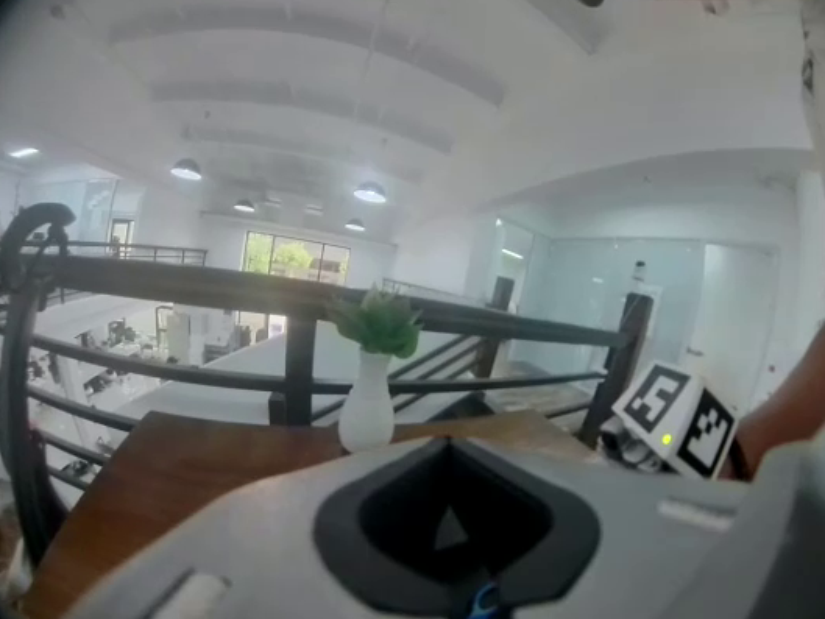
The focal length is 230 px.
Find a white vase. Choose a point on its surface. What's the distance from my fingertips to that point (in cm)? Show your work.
Where the fingertips would meet: pixel (455, 429), depth: about 11.0 cm
White vase: pixel (364, 421), depth: about 37.6 cm
Ahead = object depth - fingertip depth = 37.6 - 11.0 = 26.6 cm
Right of the fingertips: about -13.8 cm
Down from the fingertips: about 11.9 cm
Distance = sqrt(ahead^2 + right^2 + down^2) = sqrt(26.6^2 + (-13.8)^2 + 11.9^2) = 32.2 cm
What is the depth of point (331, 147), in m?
3.551
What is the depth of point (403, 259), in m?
5.125
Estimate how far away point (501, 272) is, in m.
3.886
